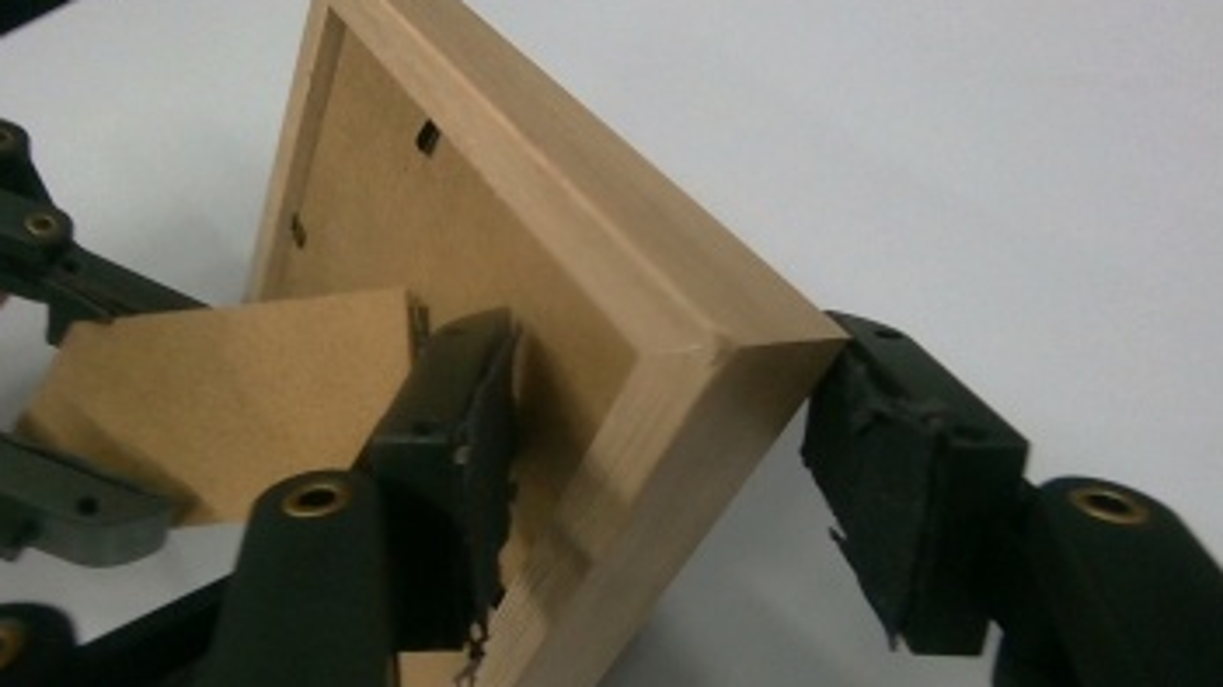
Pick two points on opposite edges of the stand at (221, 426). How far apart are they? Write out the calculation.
Real size ≈ 3.7 cm
Opposite edges: (208, 312), (232, 520)
Size in the image = sqrt((232 - 208)^2 + (520 - 312)^2) = 209 px
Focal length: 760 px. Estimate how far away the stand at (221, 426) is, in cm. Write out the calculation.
Depth = focal length * real size / size in the image = 760 * 3.7 / 209 = 13.5 cm
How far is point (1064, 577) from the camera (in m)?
0.060
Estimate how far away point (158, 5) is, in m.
0.378
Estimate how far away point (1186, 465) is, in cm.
16.2
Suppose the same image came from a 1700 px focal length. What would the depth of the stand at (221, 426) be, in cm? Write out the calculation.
Depth = focal length * real size / size in the image = 1700 * 3.7 / 209 = 30.1 cm
